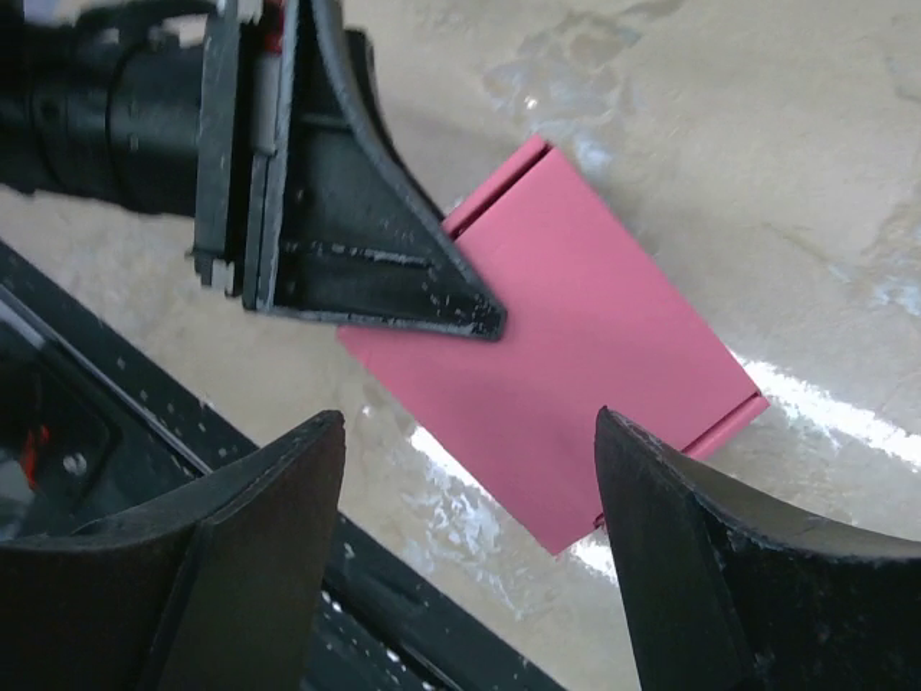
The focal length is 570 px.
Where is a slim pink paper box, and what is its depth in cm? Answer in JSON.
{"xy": [599, 331], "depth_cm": 20.4}
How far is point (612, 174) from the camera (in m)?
0.30
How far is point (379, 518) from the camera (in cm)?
31.4
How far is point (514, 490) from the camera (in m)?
0.22
